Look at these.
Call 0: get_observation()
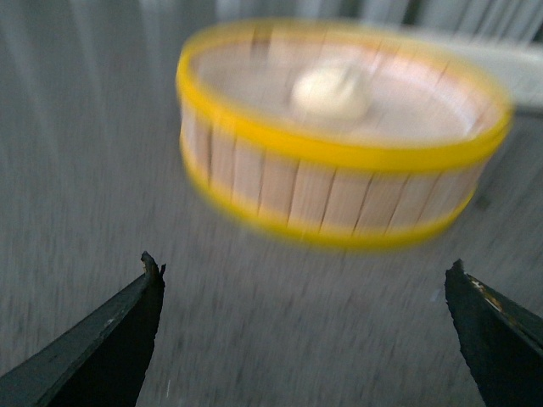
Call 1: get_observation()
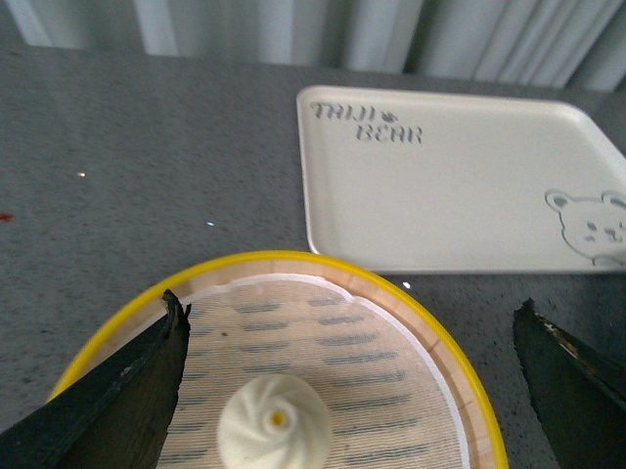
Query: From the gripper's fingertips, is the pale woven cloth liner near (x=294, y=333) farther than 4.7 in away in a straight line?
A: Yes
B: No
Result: A
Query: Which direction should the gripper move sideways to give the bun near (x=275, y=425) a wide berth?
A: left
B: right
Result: B
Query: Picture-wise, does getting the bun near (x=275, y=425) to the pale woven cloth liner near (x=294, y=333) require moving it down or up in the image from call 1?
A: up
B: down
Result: A
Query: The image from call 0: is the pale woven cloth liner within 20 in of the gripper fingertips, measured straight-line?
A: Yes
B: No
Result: A
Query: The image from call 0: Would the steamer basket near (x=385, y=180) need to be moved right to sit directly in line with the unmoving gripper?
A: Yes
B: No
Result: B
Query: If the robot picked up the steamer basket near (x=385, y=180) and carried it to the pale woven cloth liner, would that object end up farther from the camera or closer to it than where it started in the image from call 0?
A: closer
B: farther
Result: B
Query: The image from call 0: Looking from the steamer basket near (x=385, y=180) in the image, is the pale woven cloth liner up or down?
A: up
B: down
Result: A
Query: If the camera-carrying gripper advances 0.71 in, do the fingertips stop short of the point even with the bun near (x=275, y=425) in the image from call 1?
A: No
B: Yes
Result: B
